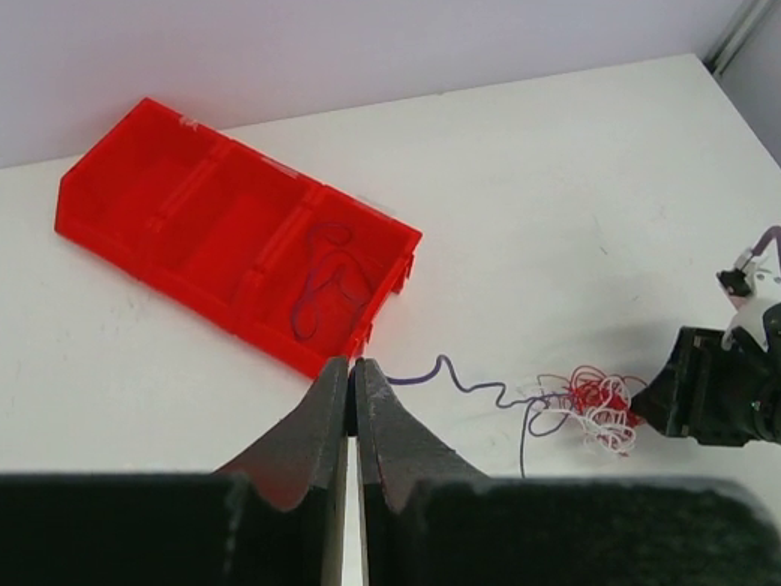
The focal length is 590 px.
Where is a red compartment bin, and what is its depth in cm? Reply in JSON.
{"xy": [290, 263], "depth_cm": 61.4}
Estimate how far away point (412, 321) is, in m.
0.643
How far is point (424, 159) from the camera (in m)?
0.748
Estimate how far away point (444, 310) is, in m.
0.650
